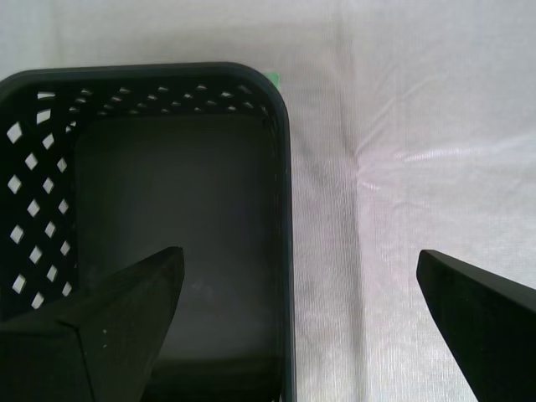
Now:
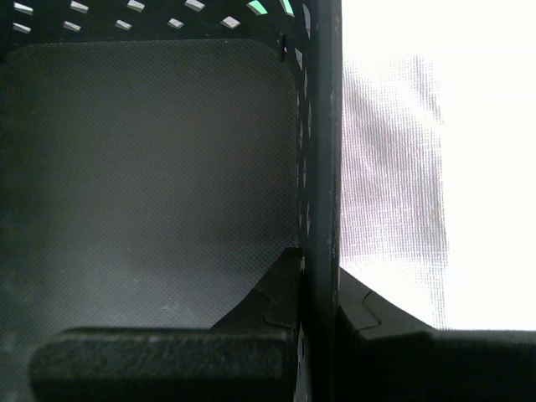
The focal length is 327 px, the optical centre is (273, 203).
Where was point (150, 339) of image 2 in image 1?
on the gripper
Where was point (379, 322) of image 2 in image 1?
on the gripper
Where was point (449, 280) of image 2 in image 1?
[363, 265]
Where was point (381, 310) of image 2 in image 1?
on the gripper
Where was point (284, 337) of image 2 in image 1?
on the gripper
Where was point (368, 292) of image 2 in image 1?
on the gripper
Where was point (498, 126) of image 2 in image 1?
[394, 170]
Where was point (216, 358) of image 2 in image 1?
on the gripper
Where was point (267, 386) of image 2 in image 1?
on the gripper
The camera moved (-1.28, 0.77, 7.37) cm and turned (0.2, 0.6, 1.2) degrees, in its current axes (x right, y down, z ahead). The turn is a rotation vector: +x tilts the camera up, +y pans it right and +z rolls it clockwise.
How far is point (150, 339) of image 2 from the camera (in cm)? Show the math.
In image 1: it moves with the camera, so can't triangulate
Estimated depth ≈ 3.5 cm
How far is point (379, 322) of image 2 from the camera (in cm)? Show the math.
In image 1: it moves with the camera, so can't triangulate
Estimated depth ≈ 6.0 cm
